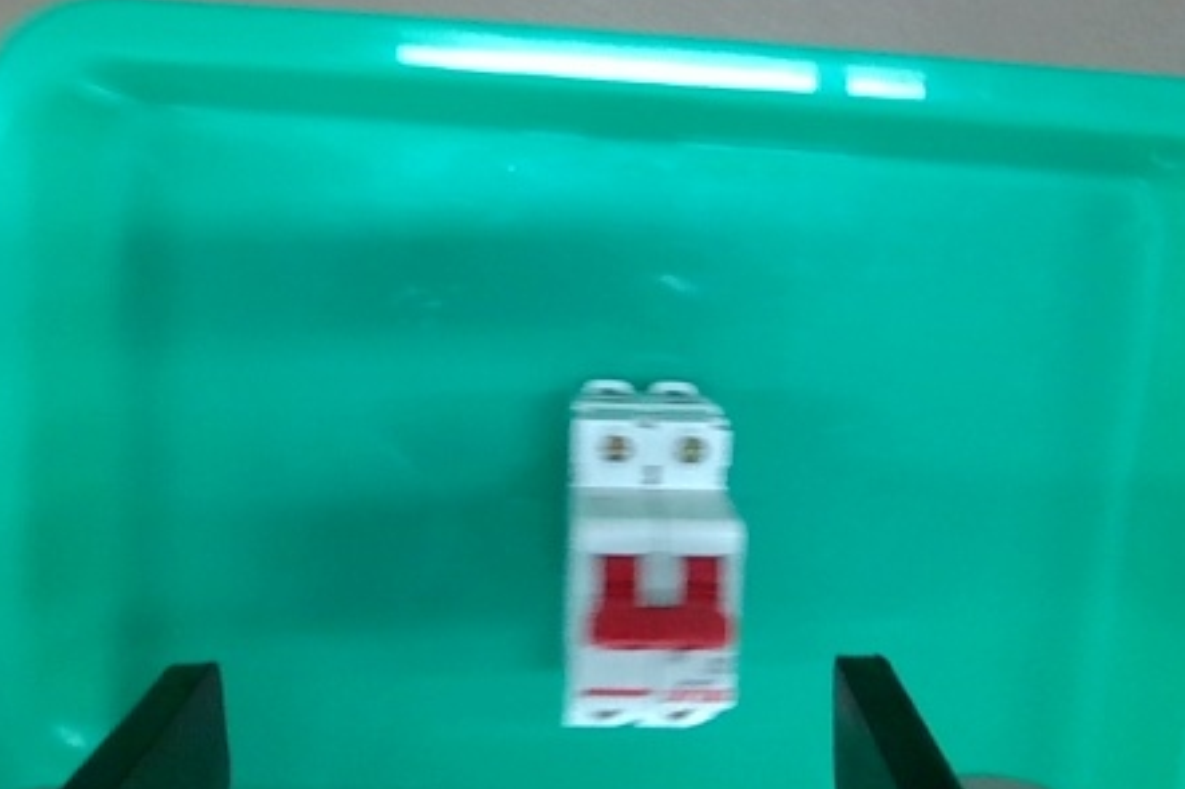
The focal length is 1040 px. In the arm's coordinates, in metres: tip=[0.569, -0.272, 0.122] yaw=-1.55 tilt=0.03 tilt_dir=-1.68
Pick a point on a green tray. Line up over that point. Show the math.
Green tray: at (303, 268)
Spot straight below the gripper: (538, 464)
Gap right in the image: about -0.061 m
Gap up in the image: about 0.055 m
Image right, in the arm's axes = (cos(yaw), sin(yaw)) = (cos(-1.55), sin(-1.55)) = (0.021, -1.000)
Image up, in the arm's axes = (-sin(yaw), cos(yaw)) = (1.000, 0.021)
Move = gap right * image right + gap up * image up = -0.061 * (0.021, -1.000) + 0.055 * (1.000, 0.021) = (0.054, 0.062) m
New position = tip + move = (0.569, -0.272) + (0.054, 0.062) = (0.623, -0.210) m
Length of the move = sqrt(0.054^2 + 0.062^2) = 0.082 m
Lined up already (within 0.02 m)? 0.082 >= 0.02, so no
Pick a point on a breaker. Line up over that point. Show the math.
Breaker: at (654, 525)
Spot straight below the gripper: (538, 464)
Gap right in the image: about 0.026 m
Gap up in the image: about 0.002 m
Image right, in the arm's axes = (cos(yaw), sin(yaw)) = (cos(-1.55), sin(-1.55)) = (0.021, -1.000)
Image up, in the arm's axes = (-sin(yaw), cos(yaw)) = (1.000, 0.021)
Move = gap right * image right + gap up * image up = 0.026 * (0.021, -1.000) + 0.002 * (1.000, 0.021) = (0.003, -0.026) m
New position = tip + move = (0.569, -0.272) + (0.003, -0.026) = (0.572, -0.298) m
Length of the move = sqrt(0.003^2 + (-0.026)^2) = 0.026 m
Lined up already (within 0.02 m)? 0.026 >= 0.02, so no
